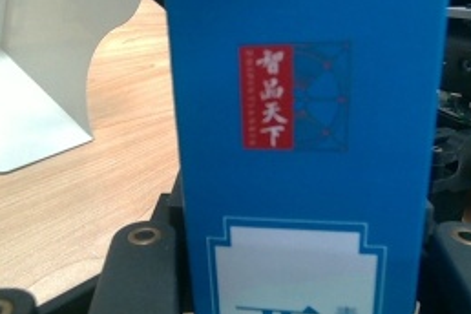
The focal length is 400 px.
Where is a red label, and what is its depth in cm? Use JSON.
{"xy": [263, 61], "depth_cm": 5.5}
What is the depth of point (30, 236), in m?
0.254
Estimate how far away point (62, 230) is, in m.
0.267
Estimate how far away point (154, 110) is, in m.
0.412
